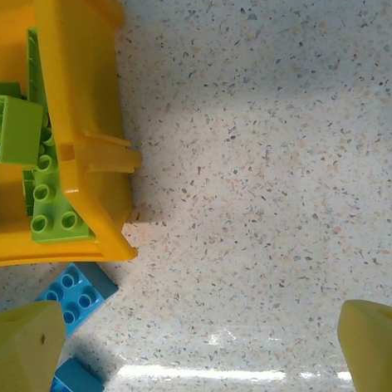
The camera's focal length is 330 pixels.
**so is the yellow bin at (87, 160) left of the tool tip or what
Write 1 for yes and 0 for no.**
1

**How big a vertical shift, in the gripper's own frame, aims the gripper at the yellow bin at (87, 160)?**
Jog 2.5cm up.

